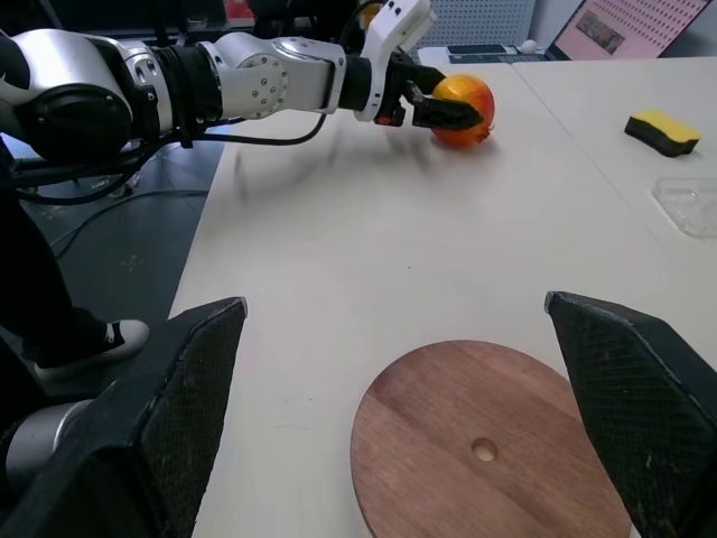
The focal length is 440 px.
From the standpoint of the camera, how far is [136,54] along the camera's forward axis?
31.9 cm

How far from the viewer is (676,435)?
6.3 centimetres

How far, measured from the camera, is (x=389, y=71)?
16.64 inches

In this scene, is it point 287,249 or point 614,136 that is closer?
point 287,249

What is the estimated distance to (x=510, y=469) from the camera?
0.739 ft

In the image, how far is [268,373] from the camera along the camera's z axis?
28.0cm

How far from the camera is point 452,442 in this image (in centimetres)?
23.5

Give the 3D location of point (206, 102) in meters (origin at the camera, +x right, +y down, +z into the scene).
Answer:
(-0.117, -0.133, 0.350)

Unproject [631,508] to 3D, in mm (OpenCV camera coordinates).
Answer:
(46, 39, 72)

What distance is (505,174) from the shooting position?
455 mm

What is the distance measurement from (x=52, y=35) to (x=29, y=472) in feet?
1.006

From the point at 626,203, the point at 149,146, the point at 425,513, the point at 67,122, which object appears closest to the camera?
the point at 425,513

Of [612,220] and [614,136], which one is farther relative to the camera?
[614,136]

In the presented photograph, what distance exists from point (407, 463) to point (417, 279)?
5.79 inches

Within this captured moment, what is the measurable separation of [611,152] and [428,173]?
215 mm

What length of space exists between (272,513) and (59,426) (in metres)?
0.216

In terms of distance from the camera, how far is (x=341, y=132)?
50.8 cm

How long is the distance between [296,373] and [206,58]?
0.831ft

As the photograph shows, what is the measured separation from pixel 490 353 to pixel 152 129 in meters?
0.293

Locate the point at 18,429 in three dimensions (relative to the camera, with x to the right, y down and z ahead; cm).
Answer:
(-25.8, 12.3, 33.7)

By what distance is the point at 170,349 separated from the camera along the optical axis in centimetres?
7.1

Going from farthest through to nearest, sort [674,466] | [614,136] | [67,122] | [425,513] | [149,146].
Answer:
1. [614,136]
2. [149,146]
3. [67,122]
4. [425,513]
5. [674,466]
